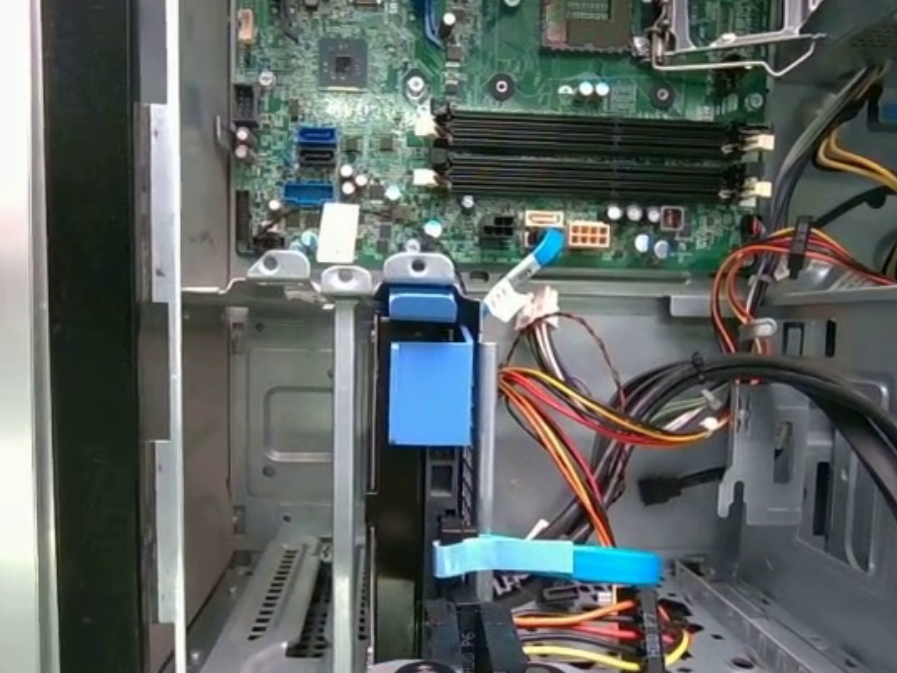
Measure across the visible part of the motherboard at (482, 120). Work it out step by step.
True size ≈ 24.2 cm
Edges: (233, 120), (762, 120)
Size in pixels = 762 - 233 = 529 px
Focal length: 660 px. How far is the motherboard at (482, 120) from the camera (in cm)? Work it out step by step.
Distance = focal length * true size / size in pixels = 660 * 24.2 / 529 = 30.2 cm
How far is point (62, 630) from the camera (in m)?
0.149
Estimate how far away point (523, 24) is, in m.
0.298
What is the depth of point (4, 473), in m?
0.318
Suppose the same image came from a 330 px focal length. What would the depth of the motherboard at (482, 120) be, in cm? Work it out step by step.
Distance = focal length * true size / size in pixels = 330 * 24.2 / 529 = 15.1 cm
